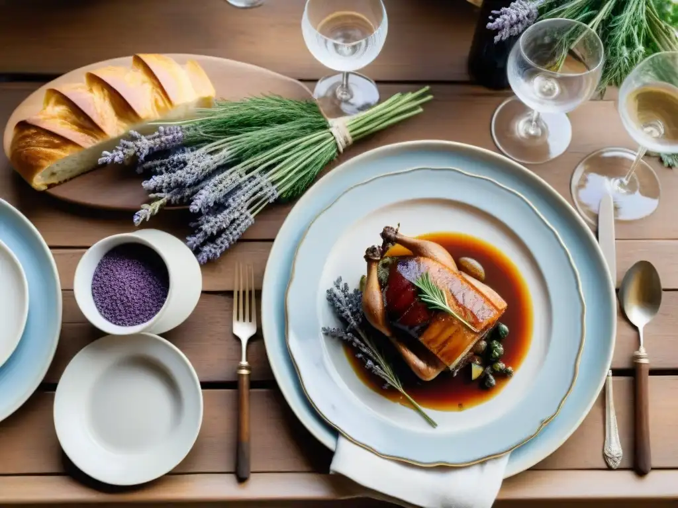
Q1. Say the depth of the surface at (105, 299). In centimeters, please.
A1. 86.7 centimetres from the camera.

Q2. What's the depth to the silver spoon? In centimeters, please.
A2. Around 91.5 centimetres.

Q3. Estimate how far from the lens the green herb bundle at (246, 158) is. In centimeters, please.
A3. The depth is 95.2 centimetres.

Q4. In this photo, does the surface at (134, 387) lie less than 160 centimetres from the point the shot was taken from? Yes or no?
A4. Yes

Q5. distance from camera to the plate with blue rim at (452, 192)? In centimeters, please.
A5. 92.5 centimetres or so.

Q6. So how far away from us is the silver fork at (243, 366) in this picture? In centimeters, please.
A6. The silver fork at (243, 366) sits about 89.1 centimetres away.

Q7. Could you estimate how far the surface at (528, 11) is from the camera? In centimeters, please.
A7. Its depth is about 87.7 centimetres.

